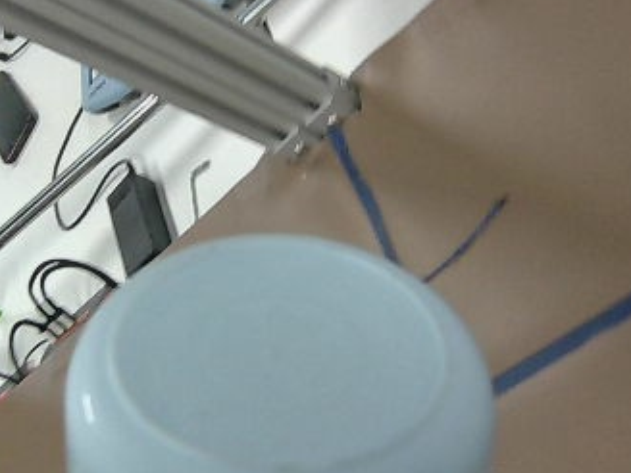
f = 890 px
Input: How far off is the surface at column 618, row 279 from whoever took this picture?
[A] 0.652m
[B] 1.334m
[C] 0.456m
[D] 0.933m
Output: C
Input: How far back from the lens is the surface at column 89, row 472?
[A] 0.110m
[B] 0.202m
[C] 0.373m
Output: A
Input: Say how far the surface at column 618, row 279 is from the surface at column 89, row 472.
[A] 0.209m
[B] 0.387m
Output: B
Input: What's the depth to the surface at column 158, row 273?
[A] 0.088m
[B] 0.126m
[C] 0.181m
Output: B
